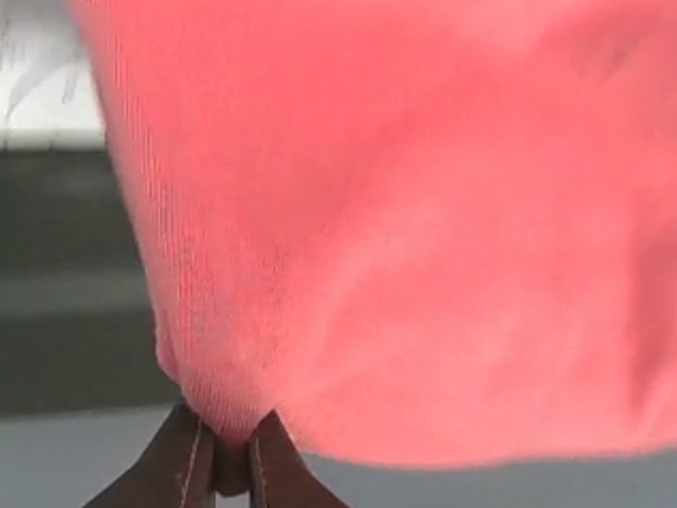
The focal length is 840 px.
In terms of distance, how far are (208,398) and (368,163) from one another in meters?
0.081

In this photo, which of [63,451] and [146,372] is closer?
[146,372]

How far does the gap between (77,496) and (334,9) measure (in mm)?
252

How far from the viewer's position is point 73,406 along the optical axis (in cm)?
30.1

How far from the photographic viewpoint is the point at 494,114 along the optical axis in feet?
0.667

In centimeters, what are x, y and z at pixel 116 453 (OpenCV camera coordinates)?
(-9.1, 8.1, 33.0)

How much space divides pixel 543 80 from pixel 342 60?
5.0cm

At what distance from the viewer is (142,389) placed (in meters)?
0.304

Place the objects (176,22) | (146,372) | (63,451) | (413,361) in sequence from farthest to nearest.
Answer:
(63,451), (146,372), (413,361), (176,22)

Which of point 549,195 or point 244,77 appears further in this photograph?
point 549,195

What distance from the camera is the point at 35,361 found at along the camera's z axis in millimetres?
276

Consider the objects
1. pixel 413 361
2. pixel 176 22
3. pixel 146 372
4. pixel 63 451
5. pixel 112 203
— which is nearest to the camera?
pixel 176 22

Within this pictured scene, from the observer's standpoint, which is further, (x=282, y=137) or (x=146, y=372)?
(x=146, y=372)

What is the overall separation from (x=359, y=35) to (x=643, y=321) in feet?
0.333

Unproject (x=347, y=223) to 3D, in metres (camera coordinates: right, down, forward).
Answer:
(0.001, -0.007, 0.194)

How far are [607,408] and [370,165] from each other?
0.090 metres

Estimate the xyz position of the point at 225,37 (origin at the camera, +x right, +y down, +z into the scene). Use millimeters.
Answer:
(-23, -44, 173)

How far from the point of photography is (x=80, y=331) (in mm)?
272

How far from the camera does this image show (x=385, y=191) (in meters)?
0.197

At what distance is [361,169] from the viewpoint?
0.193 m

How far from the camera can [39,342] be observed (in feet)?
0.885

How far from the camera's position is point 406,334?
205 millimetres
